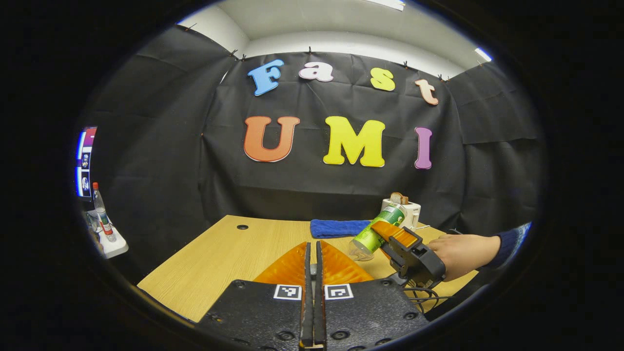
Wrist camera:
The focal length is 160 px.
In this image, is pixel (250, 216) over 50 cm away from the camera?
A: Yes B: No
Answer: A: Yes
Say whether pixel (299, 87) is located less than 60 cm from the camera that shot this.
A: Yes B: No
Answer: B: No
Based on this photo, what's the distance between pixel (214, 117) and pixel (250, 216)?
A: 34.3 cm B: 69.9 cm C: 8.3 cm D: 16.9 cm
Answer: B: 69.9 cm
What's the z-distance of pixel (288, 166) from the camera?
A: 77.5 cm B: 129.7 cm C: 217.2 cm D: 363.6 cm
Answer: A: 77.5 cm
